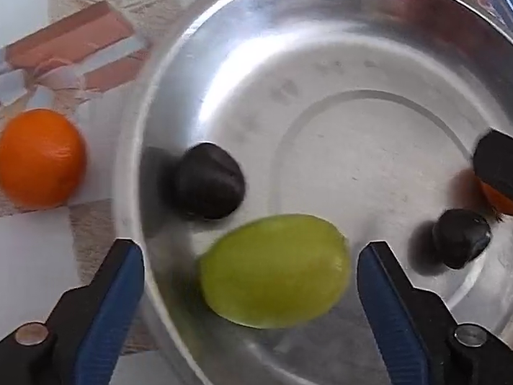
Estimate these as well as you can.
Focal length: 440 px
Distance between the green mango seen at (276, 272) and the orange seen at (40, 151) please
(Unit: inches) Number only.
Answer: 3.4
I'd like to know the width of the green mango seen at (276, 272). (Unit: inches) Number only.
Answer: 1.9
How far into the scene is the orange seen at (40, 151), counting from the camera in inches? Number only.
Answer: 5.4
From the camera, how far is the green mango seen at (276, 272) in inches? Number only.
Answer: 5.1
